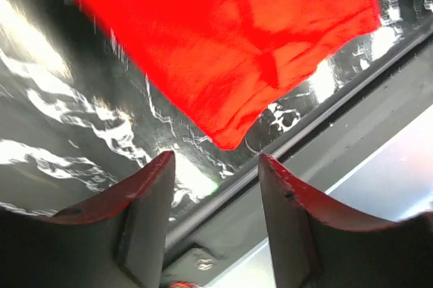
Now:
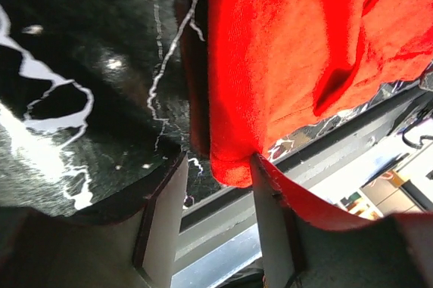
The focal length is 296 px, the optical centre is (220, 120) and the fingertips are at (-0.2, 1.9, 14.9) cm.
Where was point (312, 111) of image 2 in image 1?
[272, 88]
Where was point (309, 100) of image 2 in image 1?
[262, 82]
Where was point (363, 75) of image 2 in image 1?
[289, 54]
